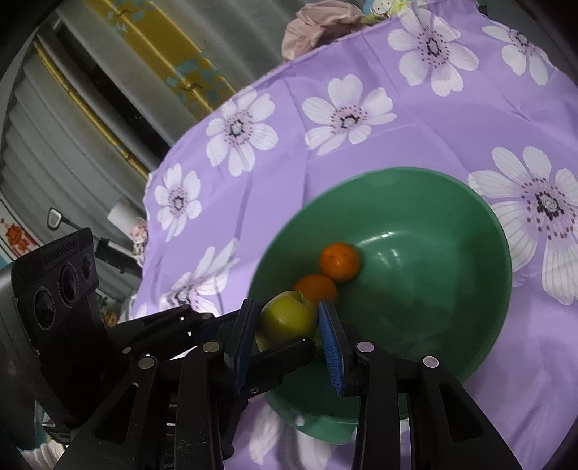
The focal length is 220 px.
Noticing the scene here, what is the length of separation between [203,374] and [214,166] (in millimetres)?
643

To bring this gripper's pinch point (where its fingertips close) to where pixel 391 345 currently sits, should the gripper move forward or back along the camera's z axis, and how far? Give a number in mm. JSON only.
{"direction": "forward", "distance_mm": 34}

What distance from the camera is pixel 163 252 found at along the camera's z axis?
652 mm

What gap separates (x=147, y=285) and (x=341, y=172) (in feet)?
1.978

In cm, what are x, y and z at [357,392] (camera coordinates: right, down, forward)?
(2.5, 5.2, 6.5)

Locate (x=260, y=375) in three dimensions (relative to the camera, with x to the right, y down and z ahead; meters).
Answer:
(-0.012, 0.058, 0.089)

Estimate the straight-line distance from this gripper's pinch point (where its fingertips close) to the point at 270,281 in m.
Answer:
0.088

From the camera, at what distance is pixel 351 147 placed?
15.38 inches

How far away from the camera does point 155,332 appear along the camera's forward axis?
0.124 m

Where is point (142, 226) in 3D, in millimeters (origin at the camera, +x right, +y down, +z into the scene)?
(-638, -93, 828)

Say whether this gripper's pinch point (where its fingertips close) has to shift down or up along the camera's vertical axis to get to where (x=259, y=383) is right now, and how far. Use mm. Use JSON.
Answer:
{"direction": "down", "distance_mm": 25}

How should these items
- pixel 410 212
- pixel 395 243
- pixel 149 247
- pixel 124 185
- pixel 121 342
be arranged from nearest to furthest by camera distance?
pixel 121 342, pixel 410 212, pixel 395 243, pixel 149 247, pixel 124 185

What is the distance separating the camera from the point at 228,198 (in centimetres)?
56.9

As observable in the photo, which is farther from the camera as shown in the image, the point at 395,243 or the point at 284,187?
the point at 284,187

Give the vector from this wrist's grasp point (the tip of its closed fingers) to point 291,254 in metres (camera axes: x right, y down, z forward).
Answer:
(0.003, -0.030, 0.102)

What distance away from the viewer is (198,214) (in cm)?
64.9

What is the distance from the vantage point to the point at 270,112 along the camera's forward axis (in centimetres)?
50.7

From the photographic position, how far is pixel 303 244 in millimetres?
235

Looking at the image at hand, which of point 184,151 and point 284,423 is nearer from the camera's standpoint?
point 284,423

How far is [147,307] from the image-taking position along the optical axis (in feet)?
1.586

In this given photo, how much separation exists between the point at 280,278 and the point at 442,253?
16.3 cm

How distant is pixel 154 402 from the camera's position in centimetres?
5.0

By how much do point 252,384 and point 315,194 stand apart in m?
0.309

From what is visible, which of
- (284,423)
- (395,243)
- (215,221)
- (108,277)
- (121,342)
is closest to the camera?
(121,342)

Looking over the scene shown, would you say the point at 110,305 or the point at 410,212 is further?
the point at 110,305

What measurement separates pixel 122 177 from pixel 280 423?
59.21 inches

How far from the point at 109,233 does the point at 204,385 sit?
1.901 metres
